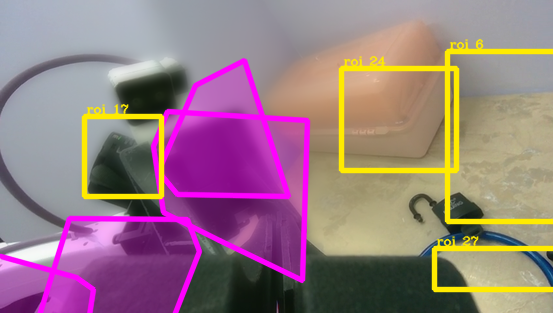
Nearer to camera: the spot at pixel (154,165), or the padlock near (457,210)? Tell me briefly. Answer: Going with the spot at pixel (154,165).
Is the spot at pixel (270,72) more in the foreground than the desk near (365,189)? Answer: no
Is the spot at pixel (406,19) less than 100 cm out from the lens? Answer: yes
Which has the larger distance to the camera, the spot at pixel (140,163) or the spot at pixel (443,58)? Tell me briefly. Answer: The spot at pixel (443,58) is the more distant one.
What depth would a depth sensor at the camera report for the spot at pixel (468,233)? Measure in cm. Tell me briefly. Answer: Close to 41.2 cm.
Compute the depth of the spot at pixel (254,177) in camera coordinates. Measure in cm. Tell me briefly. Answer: Looks like 21.0 cm.
